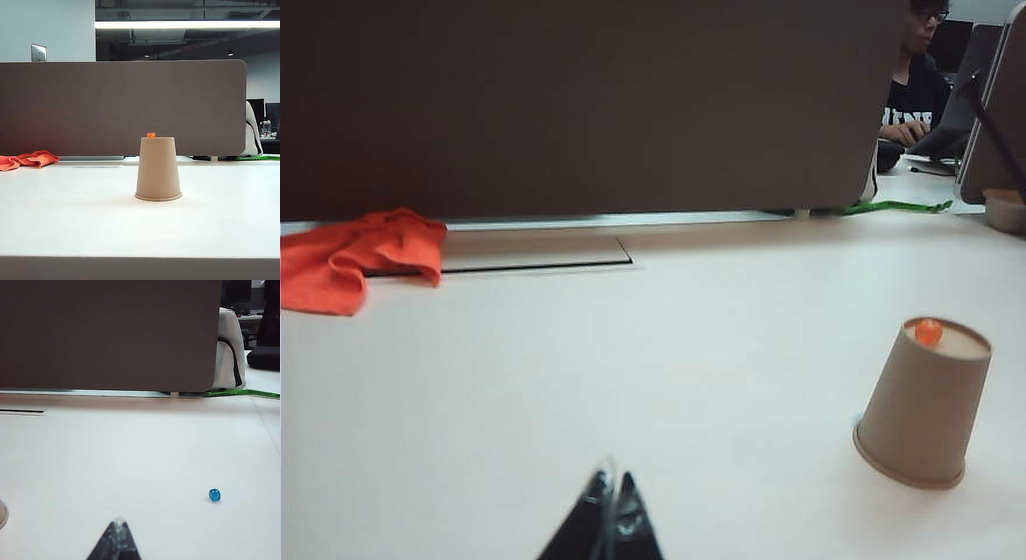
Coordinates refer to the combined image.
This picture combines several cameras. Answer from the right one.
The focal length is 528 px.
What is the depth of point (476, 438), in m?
0.348
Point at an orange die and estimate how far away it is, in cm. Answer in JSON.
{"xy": [931, 331], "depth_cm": 33.2}
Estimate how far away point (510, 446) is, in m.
0.345
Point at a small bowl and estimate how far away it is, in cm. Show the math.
Pixel: (1004, 210)
Edge pixels: (1004, 188), (1004, 232)
Apparent span = 232 − 188 = 44 px
Physical span ≈ 7.7 cm
Distance = focal length × physical span ÷ apparent span = 528 × 7.7 ÷ 44 = 92.4 cm
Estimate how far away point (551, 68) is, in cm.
62.2
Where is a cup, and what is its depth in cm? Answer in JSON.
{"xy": [922, 404], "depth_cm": 32.5}
